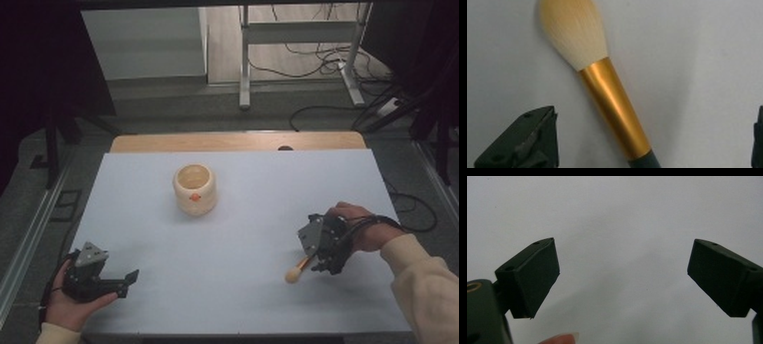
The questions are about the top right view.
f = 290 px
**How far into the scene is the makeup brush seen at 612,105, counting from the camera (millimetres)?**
124 mm.

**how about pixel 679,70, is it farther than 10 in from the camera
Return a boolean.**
False

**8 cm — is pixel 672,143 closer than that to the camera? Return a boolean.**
False

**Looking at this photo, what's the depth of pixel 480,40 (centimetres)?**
12.6 cm.

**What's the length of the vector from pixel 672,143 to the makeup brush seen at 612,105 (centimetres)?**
3.9 cm.

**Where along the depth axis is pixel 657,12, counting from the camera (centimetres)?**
13.9 cm.

